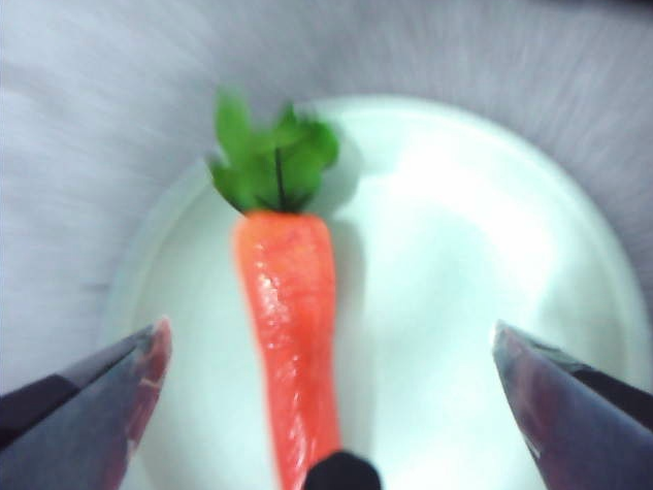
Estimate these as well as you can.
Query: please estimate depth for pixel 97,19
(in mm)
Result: I'd say 295 millimeters.
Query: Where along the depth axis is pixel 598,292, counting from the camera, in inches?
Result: 6.8 inches or so.
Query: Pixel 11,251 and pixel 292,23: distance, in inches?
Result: About 7.8 inches.
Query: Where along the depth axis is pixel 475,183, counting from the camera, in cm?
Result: Estimated at 18.7 centimeters.
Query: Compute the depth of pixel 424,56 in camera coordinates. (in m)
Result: Looks like 0.222 meters.
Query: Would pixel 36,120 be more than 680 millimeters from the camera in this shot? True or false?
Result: false
